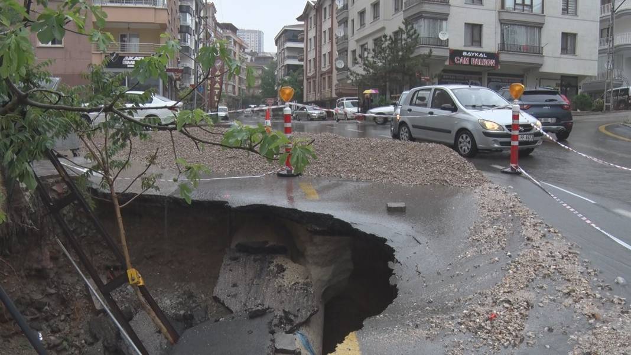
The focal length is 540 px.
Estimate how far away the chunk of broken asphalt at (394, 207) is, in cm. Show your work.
Opposite edges: (386, 207), (406, 207)
True span ≈ 22.4 cm
Span in the image = 406 − 386 = 20 px
Depth = focal length × true span ÷ span in the image = 540 × 22.4 ÷ 20 = 604.8 cm
